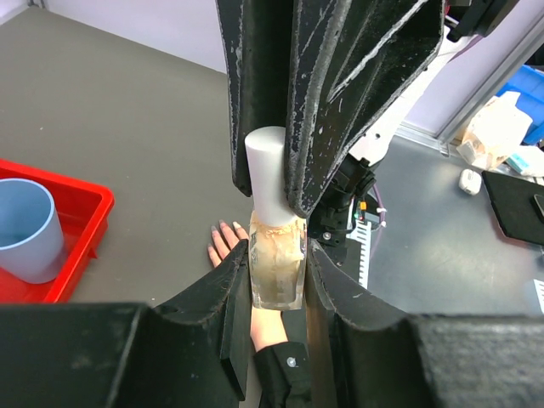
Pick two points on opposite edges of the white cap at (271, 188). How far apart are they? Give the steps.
Real span ≈ 3.3 cm
Edges: (264, 128), (277, 226)
Apparent span = √((277 - 264)² + (226 - 128)²) = 99 px
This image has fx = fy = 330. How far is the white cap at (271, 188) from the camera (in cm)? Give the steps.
Depth = focal length · real span / apparent span = 330 · 3.3 / 99 = 11.0 cm
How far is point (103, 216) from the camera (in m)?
0.42
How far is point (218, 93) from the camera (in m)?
0.72
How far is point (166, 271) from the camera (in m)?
0.48
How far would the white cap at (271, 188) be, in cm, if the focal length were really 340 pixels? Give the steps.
Depth = focal length · real span / apparent span = 340 · 3.3 / 99 = 11.3 cm
